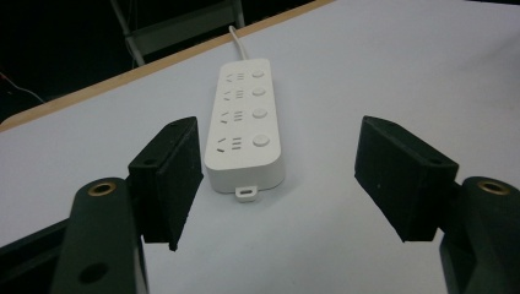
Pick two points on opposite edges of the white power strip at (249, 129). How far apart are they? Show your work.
Physical span ≈ 6.7 cm
Edges: (208, 135), (278, 126)
Apparent span = √((278 − 208)² + (135 − 126)²) = 71 px
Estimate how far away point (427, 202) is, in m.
0.08
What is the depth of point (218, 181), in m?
0.23
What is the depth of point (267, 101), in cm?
29.1
